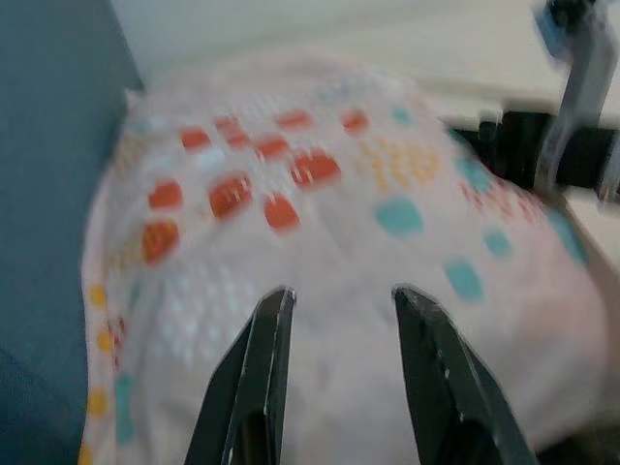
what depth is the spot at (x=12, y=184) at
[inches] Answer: 8.5 in
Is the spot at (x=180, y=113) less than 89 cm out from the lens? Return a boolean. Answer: True
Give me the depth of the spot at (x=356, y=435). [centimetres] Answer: 17.9 cm
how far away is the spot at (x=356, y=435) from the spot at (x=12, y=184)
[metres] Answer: 0.224 m
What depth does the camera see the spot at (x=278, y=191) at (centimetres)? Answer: 27.0 cm
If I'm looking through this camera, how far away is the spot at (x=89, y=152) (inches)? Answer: 14.2 in
